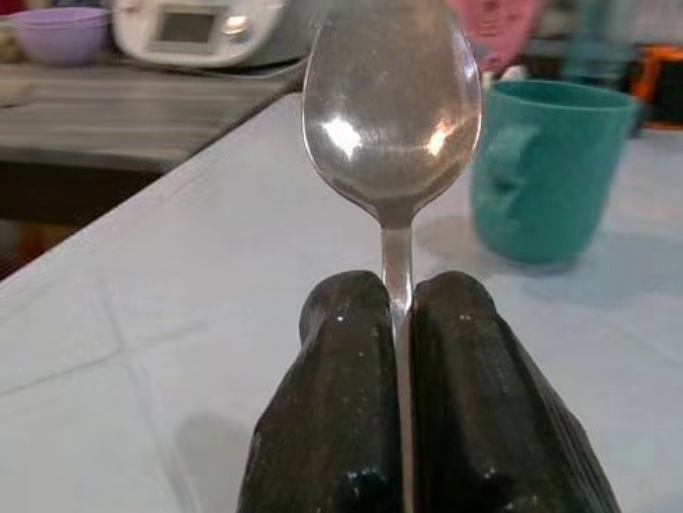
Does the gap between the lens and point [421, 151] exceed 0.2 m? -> no
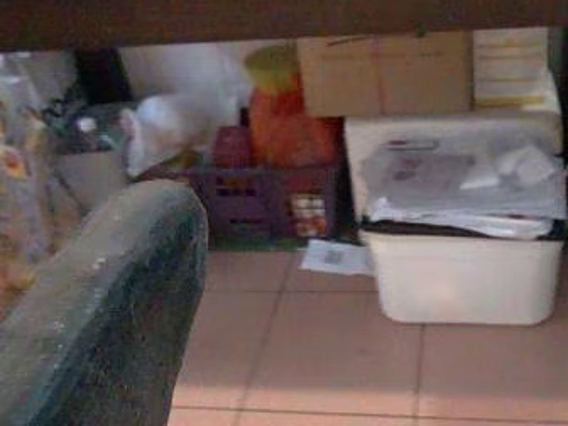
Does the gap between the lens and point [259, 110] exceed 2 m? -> no
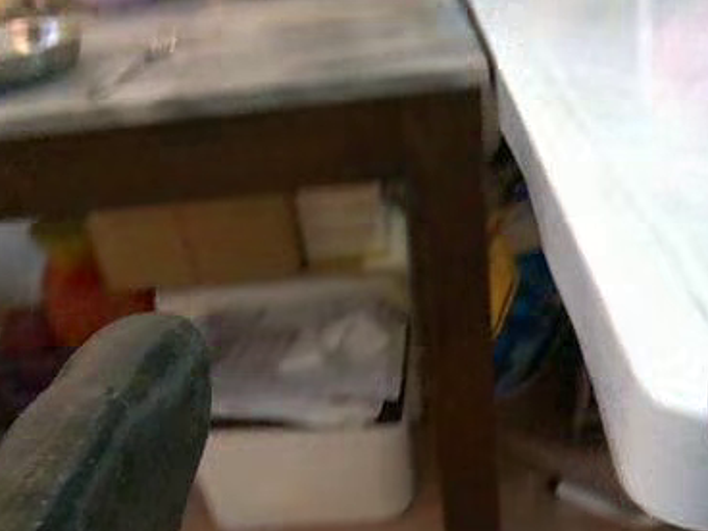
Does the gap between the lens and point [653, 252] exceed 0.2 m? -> yes
